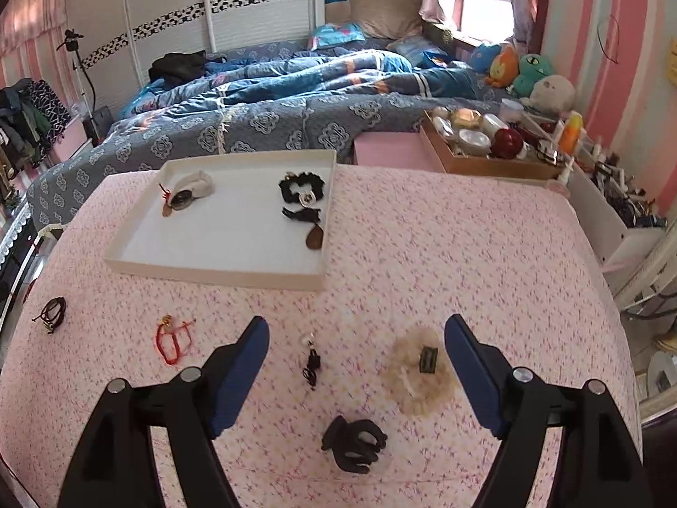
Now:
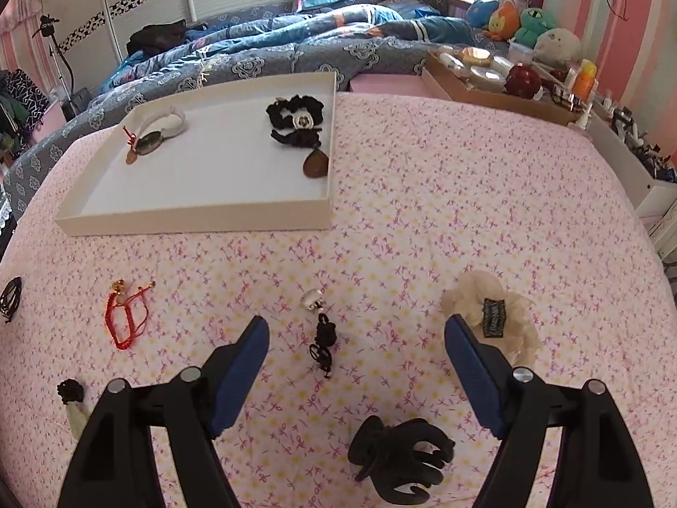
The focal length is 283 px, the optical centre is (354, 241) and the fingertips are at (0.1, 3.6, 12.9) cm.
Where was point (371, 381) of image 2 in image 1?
[340, 394]
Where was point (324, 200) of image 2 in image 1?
[319, 274]
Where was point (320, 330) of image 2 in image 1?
[310, 359]
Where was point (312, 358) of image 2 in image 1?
[304, 376]
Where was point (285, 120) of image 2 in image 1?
[293, 196]
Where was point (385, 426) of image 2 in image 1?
[347, 423]
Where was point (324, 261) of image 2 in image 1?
[317, 313]
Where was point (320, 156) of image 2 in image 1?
[319, 232]
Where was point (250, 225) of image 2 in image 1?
[266, 285]
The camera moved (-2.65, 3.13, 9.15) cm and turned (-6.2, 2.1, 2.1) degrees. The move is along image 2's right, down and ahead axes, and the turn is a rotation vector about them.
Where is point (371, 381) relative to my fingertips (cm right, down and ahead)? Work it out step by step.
Match in image 1: (340, 394)
Lens distortion: significant, but it mostly cancels in the depth
Without the rotation = (340, 394) rotated by (6.2, -2.1, -2.1) degrees = (335, 357)
Shift in x = 335 − 371 = -36 px
Pixels from centre = 335 − 354 = -19 px
Depth = (focal length × move right − pixels from centre × move ahead) / shift = (283 × (-2.65) − (-19) × 9.15) / (-36) = (-749.95 − (-173.85)) / (-36) = -576.1 / (-36) = 16.0 cm
Right of the camera ≈ 1.0 cm
Down from the camera ≈ 8.7 cm
From the fingertips = (right, down, depth) − fingertips = (1.0, 8.7, 16.0) − (0.1, 3.6, 12.9) = (0.9, 5.1, 3.1) cm
Is that point where the fingertips would close? no
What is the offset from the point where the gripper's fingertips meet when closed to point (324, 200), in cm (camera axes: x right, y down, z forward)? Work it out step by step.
Match in image 1: (319, 274)
Lens distortion: small
Without the rotation = (319, 274) rotated by (6.2, -2.1, -2.1) degrees = (309, 245)
Shift in y = 245 − 200 = 45 px
Pixels from centre = 245 − 241 = 4 px
Depth = (focal length × move down − pixels from centre × move ahead) / shift = (283 × 3.13 − 4 × 9.15) / 45 = (885.79 − 36.6) / 45 = 849.19 / 45 = 18.9 cm
Right of the camera = (x − centre x) × depth / focal length = (324 − 354) × 18.9 / 283 = -2.0 cm
Down from the camera = (y − centre y) × depth / focal length = (200 − 241) × 18.9 / 283 = -2.7 cm
From the fingertips = (right, down, depth) − fingertips = (-2.0, -2.7, 18.9) − (0.1, 3.6, 12.9) = (-2.1, -6.3, 6.0) cm
Is that point where the fingertips would close? no
